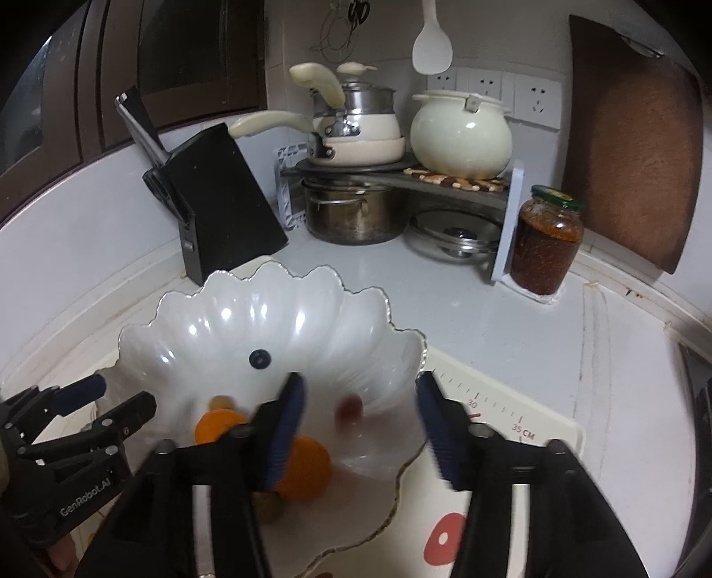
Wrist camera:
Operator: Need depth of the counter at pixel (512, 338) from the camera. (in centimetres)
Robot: I'd estimate 28.6 centimetres.
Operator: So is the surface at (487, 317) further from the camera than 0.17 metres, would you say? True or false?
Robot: true
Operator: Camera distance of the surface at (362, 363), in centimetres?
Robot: Maybe 23.3 centimetres.
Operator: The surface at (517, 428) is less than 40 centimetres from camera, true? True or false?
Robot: true
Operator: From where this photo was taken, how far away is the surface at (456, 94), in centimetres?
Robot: 26.6 centimetres, roughly.
